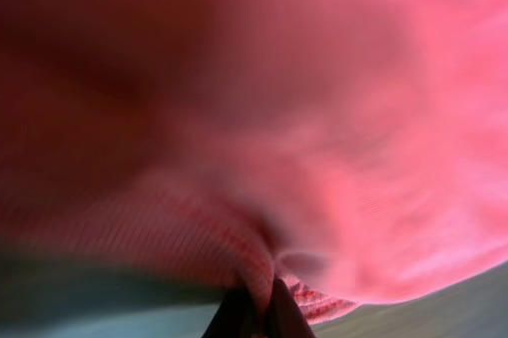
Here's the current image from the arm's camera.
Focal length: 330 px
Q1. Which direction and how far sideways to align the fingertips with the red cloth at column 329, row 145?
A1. Close to 1.9 cm to the right.

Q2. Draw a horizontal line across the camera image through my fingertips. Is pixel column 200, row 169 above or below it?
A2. In the camera image, pixel column 200, row 169 is above the fingertips.

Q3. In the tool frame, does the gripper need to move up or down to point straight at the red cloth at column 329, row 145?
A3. It's up.

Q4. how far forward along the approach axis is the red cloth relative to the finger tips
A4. Estimated 1.1 cm.

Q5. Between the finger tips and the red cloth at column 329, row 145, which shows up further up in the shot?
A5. In the shot, the red cloth at column 329, row 145 appears further up.

